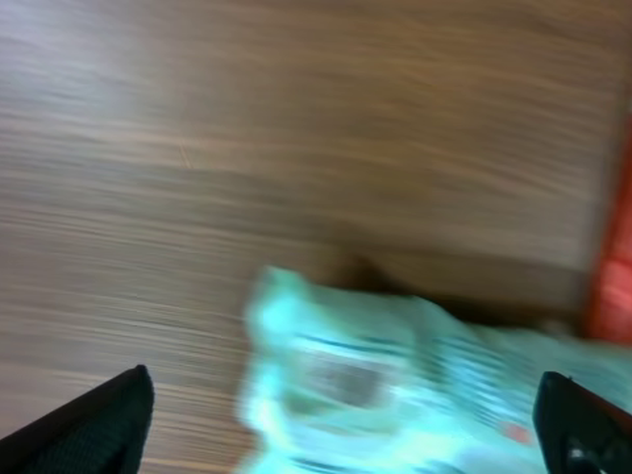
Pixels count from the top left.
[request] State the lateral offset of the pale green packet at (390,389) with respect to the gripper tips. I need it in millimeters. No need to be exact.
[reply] 16 mm to the right
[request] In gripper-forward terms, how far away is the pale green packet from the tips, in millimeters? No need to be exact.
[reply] 36 mm
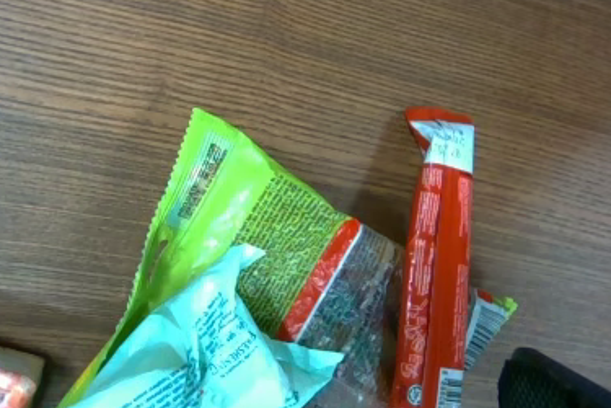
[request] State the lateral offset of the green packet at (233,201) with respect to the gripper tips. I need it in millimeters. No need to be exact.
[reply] 2 mm to the left
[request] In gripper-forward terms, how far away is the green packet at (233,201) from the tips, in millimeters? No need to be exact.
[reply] 117 mm
